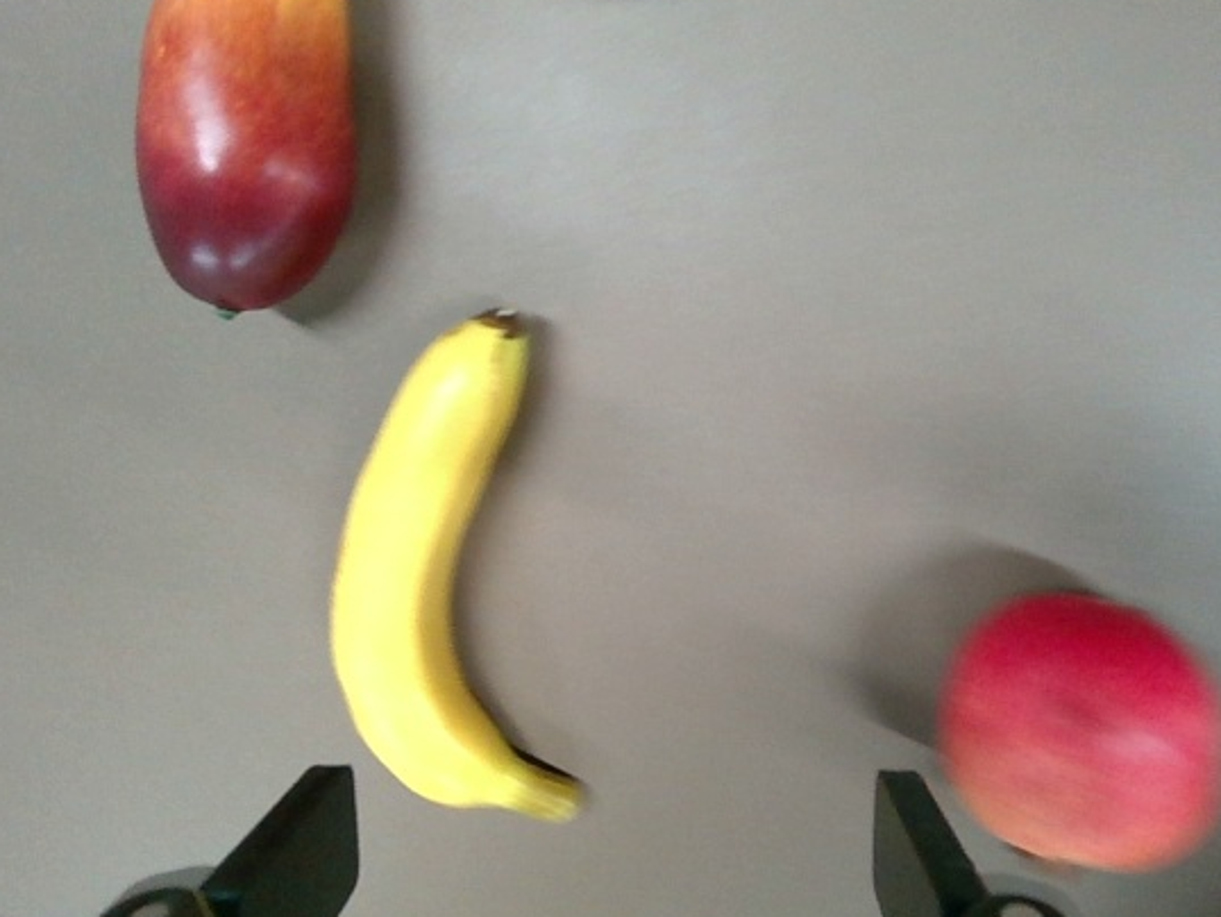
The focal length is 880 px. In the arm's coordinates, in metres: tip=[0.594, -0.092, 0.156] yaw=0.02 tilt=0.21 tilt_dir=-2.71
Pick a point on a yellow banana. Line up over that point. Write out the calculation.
Yellow banana: at (418, 577)
Where the gripper would land: (726, 581)
Offset right in the image ≈ -0.103 m
Offset up in the image ≈ 0.007 m
Image right, in the arm's axes = (cos(yaw), sin(yaw)) = (cos(0.02), sin(0.02)) = (1.000, 0.020)
Image up, in the arm's axes = (-sin(yaw), cos(yaw)) = (-0.020, 1.000)
Move = offset right · image right + offset up · image up = -0.103 · (1.000, 0.020) + 0.007 · (-0.020, 1.000) = (-0.103, 0.005) m
Target = tip + move = (0.594, -0.092) + (-0.103, 0.005) = (0.491, -0.087) m
Distance to move = √((-0.103)² + 0.005²) = 0.103 m
Lined up already (within 0.02 m)? 0.103 ≥ 0.02, so no
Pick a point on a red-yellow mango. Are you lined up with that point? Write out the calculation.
Red-yellow mango: at (246, 114)
Where the gripper would land: (726, 581)
Offset right in the image ≈ -0.135 m
Offset up in the image ≈ 0.156 m
Image right, in the arm's axes = (cos(yaw), sin(yaw)) = (cos(0.02), sin(0.02)) = (1.000, 0.020)
Image up, in the arm's axes = (-sin(yaw), cos(yaw)) = (-0.020, 1.000)
Move = offset right · image right + offset up · image up = -0.135 · (1.000, 0.020) + 0.156 · (-0.020, 1.000) = (-0.138, 0.153) m
Target = tip + move = (0.594, -0.092) + (-0.138, 0.153) = (0.456, 0.061) m
Distance to move = √((-0.138)² + 0.153²) = 0.206 m
Lined up (within 0.02 m)? 0.206 ≥ 0.02, so no
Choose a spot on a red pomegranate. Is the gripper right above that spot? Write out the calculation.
Red pomegranate: at (1083, 729)
Where the gripper would land: (726, 581)
Offset right in the image ≈ 0.105 m
Offset up in the image ≈ -0.017 m
Image right, in the arm's axes = (cos(yaw), sin(yaw)) = (cos(0.02), sin(0.02)) = (1.000, 0.020)
Image up, in the arm's axes = (-sin(yaw), cos(yaw)) = (-0.020, 1.000)
Move = offset right · image right + offset up · image up = 0.105 · (1.000, 0.020) + (-0.017) · (-0.020, 1.000) = (0.105, -0.015) m
Target = tip + move = (0.594, -0.092) + (0.105, -0.015) = (0.699, -0.107) m
Distance to move = √(0.105² + (-0.015)²) = 0.106 m
Lined up (within 0.02 m)? 0.106 ≥ 0.02, so no
